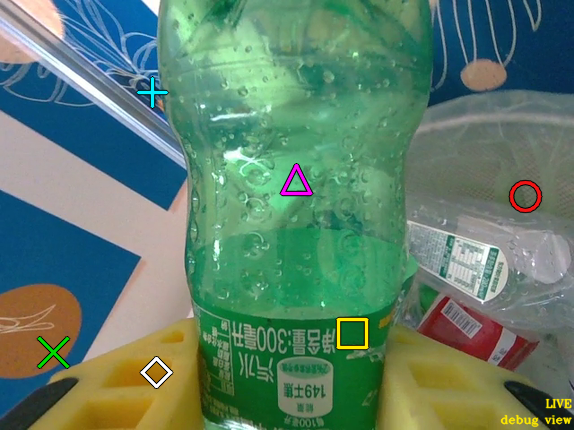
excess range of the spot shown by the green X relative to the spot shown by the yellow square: 55.3 centimetres
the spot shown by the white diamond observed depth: 7.2 centimetres
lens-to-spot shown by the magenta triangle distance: 6.9 centimetres
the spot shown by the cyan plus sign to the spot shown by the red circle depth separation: 36.3 centimetres
